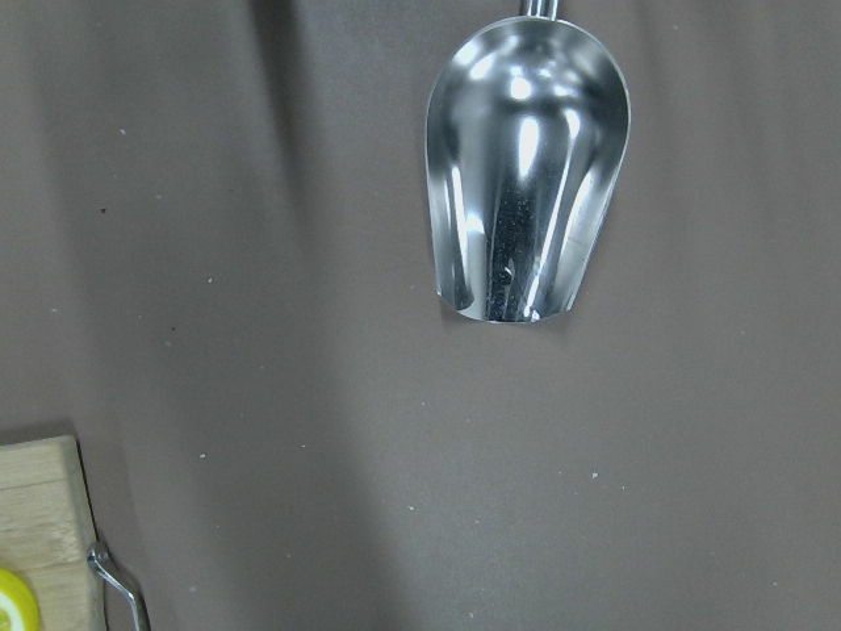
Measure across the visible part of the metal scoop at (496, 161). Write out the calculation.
Actual span ≈ 9.5 cm
Endpoints: (426, 161), (622, 161)
Span in pixels = 622 − 426 = 196 px
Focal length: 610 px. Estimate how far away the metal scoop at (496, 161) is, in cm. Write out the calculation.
Distance = focal length × actual span / span in pixels = 610 × 9.5 / 196 = 29.6 cm
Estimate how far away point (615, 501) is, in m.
0.340
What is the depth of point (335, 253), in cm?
33.0
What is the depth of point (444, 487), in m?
0.338
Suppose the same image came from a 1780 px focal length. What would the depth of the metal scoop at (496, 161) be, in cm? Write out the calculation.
Distance = focal length × actual span / span in pixels = 1780 × 9.5 / 196 = 86.3 cm
